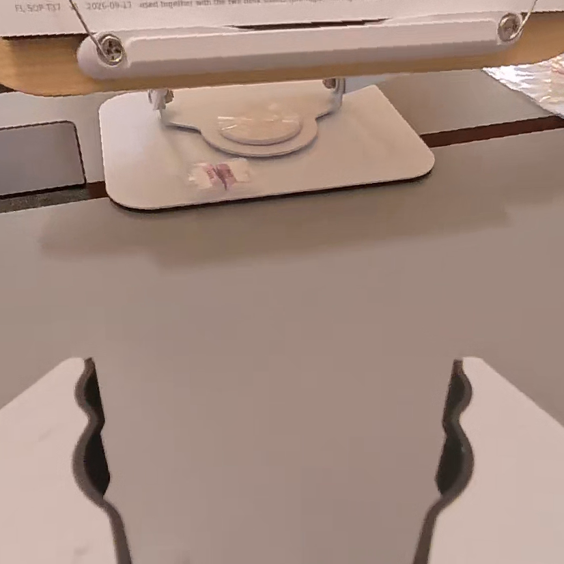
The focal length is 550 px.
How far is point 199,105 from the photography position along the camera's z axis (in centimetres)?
45.9

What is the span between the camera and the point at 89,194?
1.274 ft

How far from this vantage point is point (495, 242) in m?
0.347

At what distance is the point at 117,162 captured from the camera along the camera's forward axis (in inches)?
15.82

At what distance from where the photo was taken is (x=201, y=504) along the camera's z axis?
20.5cm

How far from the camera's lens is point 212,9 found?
28.3 cm

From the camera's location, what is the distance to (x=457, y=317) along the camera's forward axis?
0.295m

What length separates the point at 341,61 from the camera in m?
0.294
